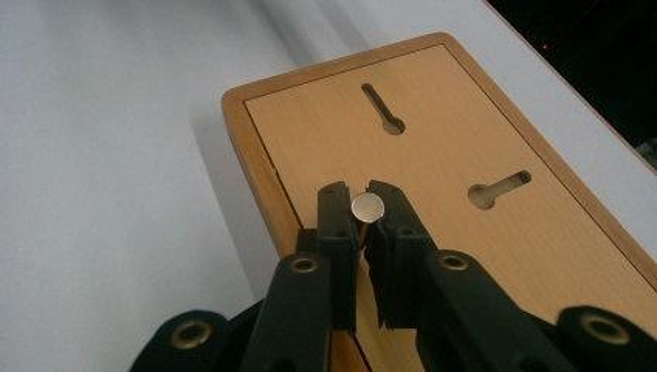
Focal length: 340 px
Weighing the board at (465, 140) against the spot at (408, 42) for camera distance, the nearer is the board at (465, 140).
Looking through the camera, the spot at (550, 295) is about 9 cm away.
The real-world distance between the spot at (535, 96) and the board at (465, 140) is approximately 26 cm.
